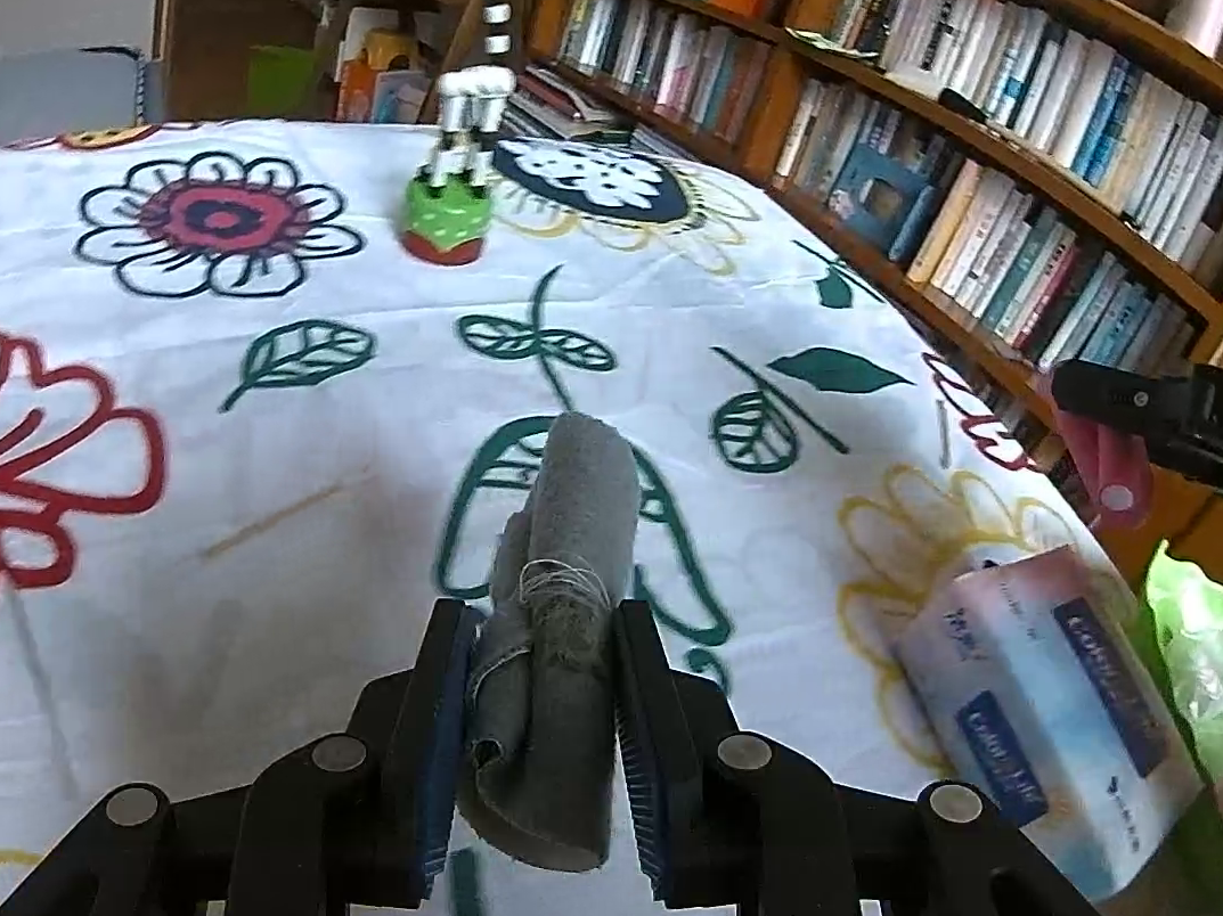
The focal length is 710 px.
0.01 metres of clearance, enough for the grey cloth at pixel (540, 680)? No.
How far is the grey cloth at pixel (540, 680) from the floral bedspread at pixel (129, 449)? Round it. Around 0.17 metres, point to point.
